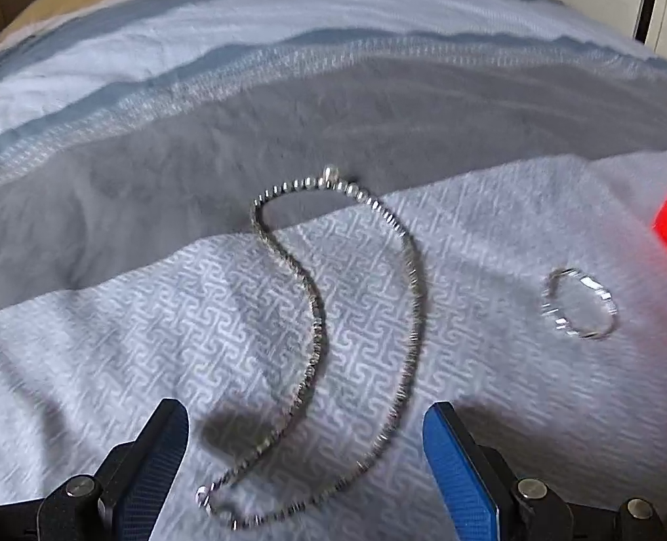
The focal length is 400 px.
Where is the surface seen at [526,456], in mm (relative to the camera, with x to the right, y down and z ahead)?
(64, 59, 111)

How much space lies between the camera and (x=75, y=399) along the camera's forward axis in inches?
4.88

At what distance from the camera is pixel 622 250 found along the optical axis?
17.1cm

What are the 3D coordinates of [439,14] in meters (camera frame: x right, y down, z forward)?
(0.144, -0.339, 0.445)

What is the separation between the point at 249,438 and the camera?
0.12 m

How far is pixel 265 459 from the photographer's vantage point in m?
0.11

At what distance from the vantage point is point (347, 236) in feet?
0.57

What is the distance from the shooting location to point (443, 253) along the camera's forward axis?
0.547 feet

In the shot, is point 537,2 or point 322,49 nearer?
point 322,49

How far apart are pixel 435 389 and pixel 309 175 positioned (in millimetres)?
123

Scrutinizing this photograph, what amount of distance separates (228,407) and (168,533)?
0.05 metres

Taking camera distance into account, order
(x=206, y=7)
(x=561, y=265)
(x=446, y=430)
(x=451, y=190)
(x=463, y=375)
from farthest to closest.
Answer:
(x=206, y=7) > (x=451, y=190) > (x=561, y=265) > (x=463, y=375) > (x=446, y=430)

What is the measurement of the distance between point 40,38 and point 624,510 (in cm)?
106.5

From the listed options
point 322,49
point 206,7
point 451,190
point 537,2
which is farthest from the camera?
point 537,2

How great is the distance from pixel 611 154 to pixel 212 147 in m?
0.27

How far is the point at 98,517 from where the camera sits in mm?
58

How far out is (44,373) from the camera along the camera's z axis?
0.427ft

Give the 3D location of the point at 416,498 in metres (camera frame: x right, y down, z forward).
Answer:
(0.026, 0.068, 0.106)

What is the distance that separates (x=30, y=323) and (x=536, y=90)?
38.2 centimetres

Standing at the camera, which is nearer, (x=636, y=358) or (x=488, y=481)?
(x=488, y=481)

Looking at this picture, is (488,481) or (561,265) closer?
(488,481)

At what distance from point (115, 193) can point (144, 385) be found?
12.8 centimetres

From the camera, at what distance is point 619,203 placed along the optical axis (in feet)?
0.64
